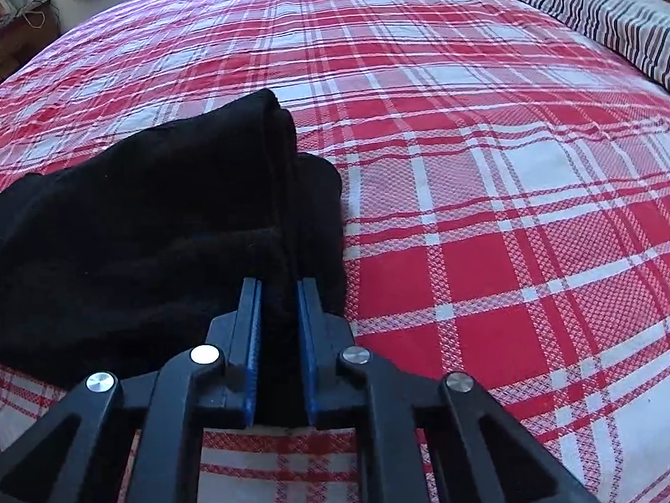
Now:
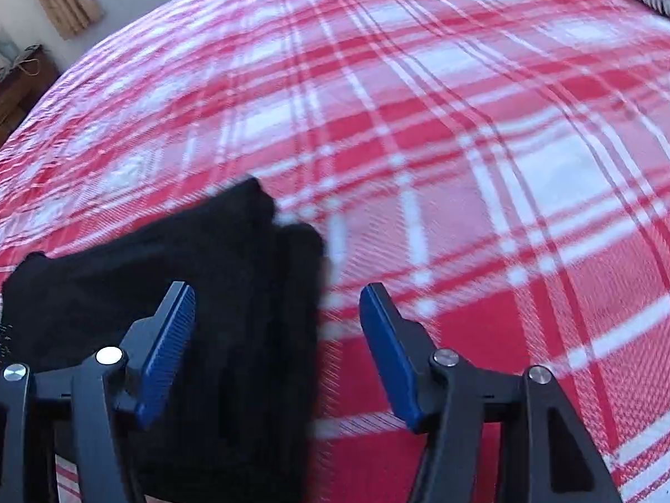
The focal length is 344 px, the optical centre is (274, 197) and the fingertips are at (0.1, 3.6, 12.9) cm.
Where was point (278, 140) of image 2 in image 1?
[299, 109]
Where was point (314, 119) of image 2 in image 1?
[333, 98]
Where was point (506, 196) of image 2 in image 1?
[497, 174]
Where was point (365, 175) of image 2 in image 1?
[381, 143]
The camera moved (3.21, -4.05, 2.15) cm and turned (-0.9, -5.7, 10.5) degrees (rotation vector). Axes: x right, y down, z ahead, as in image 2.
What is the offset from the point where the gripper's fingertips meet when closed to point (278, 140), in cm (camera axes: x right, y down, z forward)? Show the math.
Match in image 1: (299, 109)
Lens distortion: small
Corrected for the turn = (299, 109) rotated by (0.9, 5.7, -10.5) degrees = (316, 96)
Disparity in y = 96 - 140 = -44 px
Pixels from centre = 96 - 197 = -101 px
Depth = (focal length × move down - pixels from centre × move ahead) / disparity = (344 × (-4.05) - (-101) × 2.15) / (-44) = (-1393.2 - (-217.15)) / (-44) = -1176.05 / (-44) = 26.7 cm
Right of the camera = (x - centre x) × depth / focal length = (278 - 274) × 26.7 / 344 = 0.3 cm
Down from the camera = (y - centre y) × depth / focal length = (140 - 197) × 26.7 / 344 = -4.4 cm
Offset = (right, down, depth) - fingertips = (0.3, -4.4, 26.7) - (0.1, 3.6, 12.9) = (0.2, -8.0, 13.8) cm
Is that point where the fingertips would close? no
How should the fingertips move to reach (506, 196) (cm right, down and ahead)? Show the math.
Match in image 1: (497, 174)
Lens distortion: too large to triangulate
Estimated depth ≈ 13.3 cm
Right of the camera ≈ 10.8 cm
Down from the camera ≈ -0.1 cm
Offset = (right, down, depth) - fingertips = (10.8, -0.1, 13.3) - (0.1, 3.6, 12.9) = (10.7, -3.7, 0.4) cm
Is that point where the fingertips would close? no
